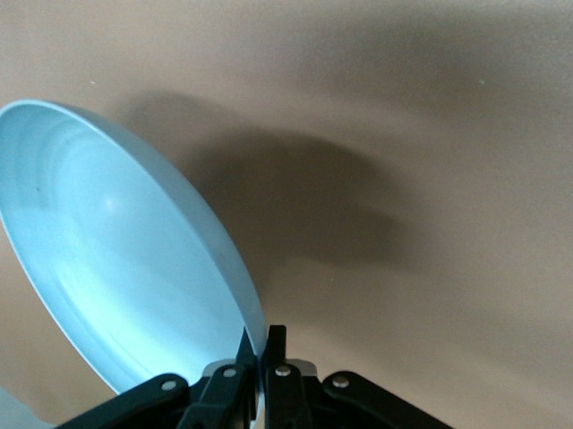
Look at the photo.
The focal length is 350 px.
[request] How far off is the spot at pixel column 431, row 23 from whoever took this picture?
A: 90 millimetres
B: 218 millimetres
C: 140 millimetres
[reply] C
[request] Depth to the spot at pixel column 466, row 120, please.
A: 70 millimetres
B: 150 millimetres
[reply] B
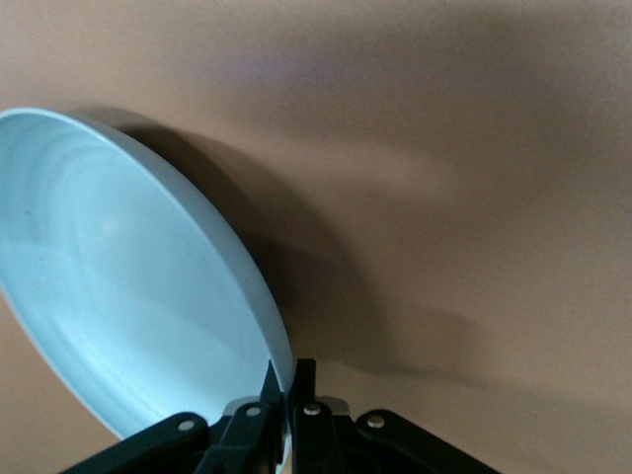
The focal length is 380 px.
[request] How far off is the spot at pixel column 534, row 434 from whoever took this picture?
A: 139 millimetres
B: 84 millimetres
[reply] A
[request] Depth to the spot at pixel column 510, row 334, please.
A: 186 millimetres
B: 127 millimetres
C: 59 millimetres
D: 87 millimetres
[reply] B
